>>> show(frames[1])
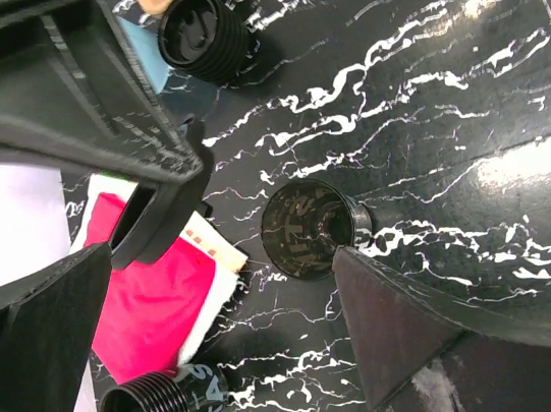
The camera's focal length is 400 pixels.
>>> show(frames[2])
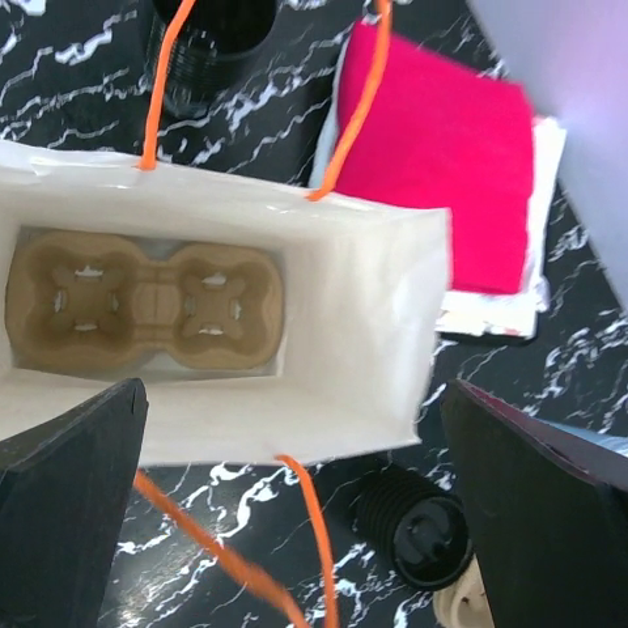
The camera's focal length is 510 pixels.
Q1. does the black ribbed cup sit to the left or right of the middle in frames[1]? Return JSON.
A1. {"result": "left"}

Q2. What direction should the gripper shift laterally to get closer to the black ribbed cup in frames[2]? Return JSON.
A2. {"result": "right"}

